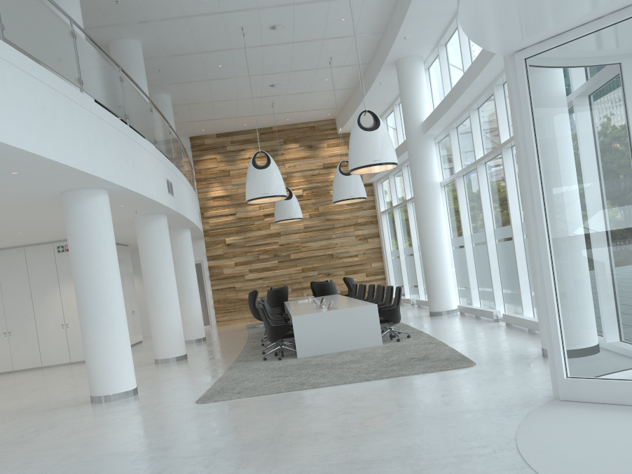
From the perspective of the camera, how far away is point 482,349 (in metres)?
8.88

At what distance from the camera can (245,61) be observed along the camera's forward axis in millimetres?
15360

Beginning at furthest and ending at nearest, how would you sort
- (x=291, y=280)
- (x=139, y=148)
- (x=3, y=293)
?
(x=291, y=280) → (x=3, y=293) → (x=139, y=148)

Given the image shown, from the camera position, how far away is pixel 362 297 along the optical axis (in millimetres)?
14910

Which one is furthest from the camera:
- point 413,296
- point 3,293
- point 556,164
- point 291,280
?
point 291,280

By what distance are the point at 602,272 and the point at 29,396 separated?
31.2 ft

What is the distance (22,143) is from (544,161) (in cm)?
511

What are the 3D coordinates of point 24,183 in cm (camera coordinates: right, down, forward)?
(-375, -69, 817)

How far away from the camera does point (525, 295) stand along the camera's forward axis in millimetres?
10716

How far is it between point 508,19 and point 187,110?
49.6 feet

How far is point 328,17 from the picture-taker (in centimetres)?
1345

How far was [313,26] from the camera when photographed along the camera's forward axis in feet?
45.2

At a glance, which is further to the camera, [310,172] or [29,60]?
[310,172]

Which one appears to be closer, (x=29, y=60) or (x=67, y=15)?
(x=29, y=60)

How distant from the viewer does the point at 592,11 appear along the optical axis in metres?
4.83

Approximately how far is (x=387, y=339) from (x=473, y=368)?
400 centimetres

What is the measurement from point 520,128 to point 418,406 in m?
2.78

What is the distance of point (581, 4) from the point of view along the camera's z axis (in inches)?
184

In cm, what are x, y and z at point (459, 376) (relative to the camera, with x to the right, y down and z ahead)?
(169, 163, 714)

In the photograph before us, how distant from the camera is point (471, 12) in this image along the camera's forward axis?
14.9ft

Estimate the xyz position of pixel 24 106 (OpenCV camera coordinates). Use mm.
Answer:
(-3041, -1353, 6698)

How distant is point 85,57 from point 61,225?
506cm

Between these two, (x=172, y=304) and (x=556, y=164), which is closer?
(x=556, y=164)
